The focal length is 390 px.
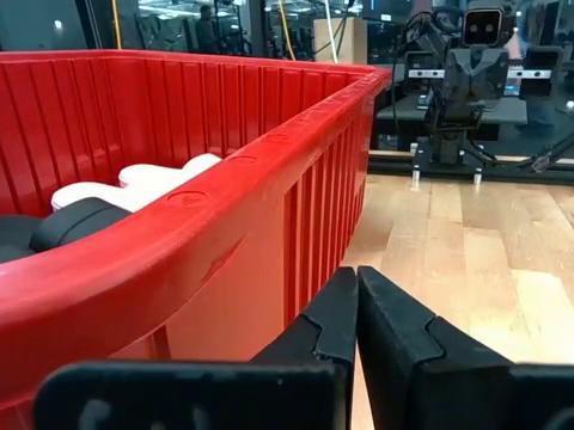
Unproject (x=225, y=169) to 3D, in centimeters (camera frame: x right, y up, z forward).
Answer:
(-2.0, 1.5, 13.1)

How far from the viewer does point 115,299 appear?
0.074 meters

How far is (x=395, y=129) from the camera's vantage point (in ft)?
3.309

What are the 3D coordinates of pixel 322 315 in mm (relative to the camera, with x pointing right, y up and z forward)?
(7, -19, 73)

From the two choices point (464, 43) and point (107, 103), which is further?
point (107, 103)

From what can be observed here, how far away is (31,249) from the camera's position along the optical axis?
399 mm

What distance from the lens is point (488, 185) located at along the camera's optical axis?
657 mm

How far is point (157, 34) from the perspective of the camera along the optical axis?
3899mm

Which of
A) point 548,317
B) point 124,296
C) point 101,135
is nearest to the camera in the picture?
point 124,296

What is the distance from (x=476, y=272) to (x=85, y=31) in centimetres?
485.6

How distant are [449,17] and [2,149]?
23.56 inches

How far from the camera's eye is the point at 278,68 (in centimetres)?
57.4

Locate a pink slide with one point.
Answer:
[130, 185]

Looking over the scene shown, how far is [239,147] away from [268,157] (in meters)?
0.507

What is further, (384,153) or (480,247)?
(384,153)

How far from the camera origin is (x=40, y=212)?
0.524m

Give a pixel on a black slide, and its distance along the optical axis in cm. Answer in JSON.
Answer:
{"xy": [65, 221], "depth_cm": 37.6}

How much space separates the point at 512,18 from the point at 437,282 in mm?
346

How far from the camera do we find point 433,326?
2.67 inches
